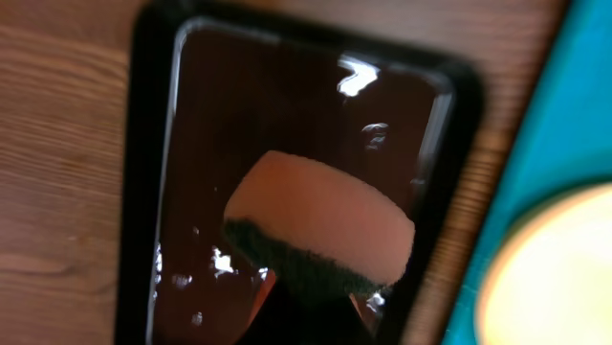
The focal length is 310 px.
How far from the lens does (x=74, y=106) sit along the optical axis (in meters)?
0.20

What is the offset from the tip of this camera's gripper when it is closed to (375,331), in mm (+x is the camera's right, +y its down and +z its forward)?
(55, 91, 149)

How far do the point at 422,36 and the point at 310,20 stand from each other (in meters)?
0.07

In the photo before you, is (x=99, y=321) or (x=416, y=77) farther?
(x=99, y=321)

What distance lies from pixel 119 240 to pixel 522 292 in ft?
1.00

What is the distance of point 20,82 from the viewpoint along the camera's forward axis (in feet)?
0.66

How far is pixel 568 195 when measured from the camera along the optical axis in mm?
213

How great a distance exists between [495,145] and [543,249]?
0.09 meters

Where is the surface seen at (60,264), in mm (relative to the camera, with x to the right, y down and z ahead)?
(-188, 69, 234)

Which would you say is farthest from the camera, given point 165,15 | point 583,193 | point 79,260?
point 79,260

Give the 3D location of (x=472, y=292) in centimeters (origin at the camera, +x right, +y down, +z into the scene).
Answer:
(12.5, 9.0, 23.3)

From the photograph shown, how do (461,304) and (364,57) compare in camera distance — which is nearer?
(364,57)

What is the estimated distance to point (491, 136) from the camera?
20.6 centimetres

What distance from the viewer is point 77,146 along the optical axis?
0.689ft

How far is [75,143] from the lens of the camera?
210 mm

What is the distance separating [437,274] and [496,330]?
0.221 ft

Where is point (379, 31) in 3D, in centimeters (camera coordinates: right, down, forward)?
(4.4, -8.7, 19.0)

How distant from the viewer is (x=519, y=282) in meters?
0.23

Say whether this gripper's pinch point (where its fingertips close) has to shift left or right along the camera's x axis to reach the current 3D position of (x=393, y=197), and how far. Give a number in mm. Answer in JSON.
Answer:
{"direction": "right", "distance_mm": 61}

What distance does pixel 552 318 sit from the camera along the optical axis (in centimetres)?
23.8

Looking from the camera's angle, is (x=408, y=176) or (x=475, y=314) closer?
(x=408, y=176)

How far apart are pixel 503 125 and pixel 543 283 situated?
4.94 inches

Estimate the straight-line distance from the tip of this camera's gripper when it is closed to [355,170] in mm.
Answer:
125

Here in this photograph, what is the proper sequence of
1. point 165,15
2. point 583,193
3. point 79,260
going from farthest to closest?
1. point 79,260
2. point 583,193
3. point 165,15

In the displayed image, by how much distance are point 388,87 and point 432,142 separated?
0.153 ft

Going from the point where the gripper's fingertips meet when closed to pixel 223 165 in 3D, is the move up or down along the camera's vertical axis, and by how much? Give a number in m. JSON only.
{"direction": "up", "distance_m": 0.039}

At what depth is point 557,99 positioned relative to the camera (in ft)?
0.65
